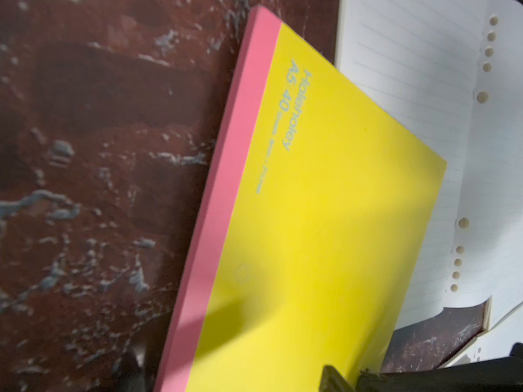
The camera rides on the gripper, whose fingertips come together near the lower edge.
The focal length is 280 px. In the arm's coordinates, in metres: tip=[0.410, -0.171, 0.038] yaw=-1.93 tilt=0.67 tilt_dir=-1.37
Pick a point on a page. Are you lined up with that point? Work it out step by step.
Page: at (516, 127)
Going straight down, the gripper lands at: (212, 357)
Gap right in the image ≈ 0.300 m
Gap up in the image ≈ 0.102 m
Image right, in the arm's axes = (cos(yaw), sin(yaw)) = (cos(-1.93), sin(-1.93)) = (-0.352, -0.936)
Image up, in the arm's axes = (-sin(yaw), cos(yaw)) = (0.936, -0.352)
Move = gap right × image right + gap up × image up = 0.300 × (-0.352, -0.936) + 0.102 × (0.936, -0.352) = (-0.010, -0.317) m
Target = tip + move = (0.410, -0.171) + (-0.010, -0.317) = (0.400, -0.488) m
Distance to move = √((-0.010)² + (-0.317)²) = 0.317 m
Lined up (within 0.02 m)? 0.317 ≥ 0.02, so no
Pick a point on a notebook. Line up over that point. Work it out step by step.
Notebook: at (440, 50)
Going straight down, the gripper lands at: (212, 357)
Gap right in the image ≈ 0.154 m
Gap up in the image ≈ 0.131 m
Image right, in the arm's axes = (cos(yaw), sin(yaw)) = (cos(-1.93), sin(-1.93)) = (-0.352, -0.936)
Image up, in the arm's axes = (-sin(yaw), cos(yaw)) = (0.936, -0.352)
Move = gap right × image right + gap up × image up = 0.154 × (-0.352, -0.936) + 0.131 × (0.936, -0.352) = (0.068, -0.190) m
Target = tip + move = (0.410, -0.171) + (0.068, -0.190) = (0.478, -0.361) m
Distance to move = √(0.068² + (-0.190)²) = 0.202 m
Already lined up (within 0.02 m)? 0.202 ≥ 0.02, so no
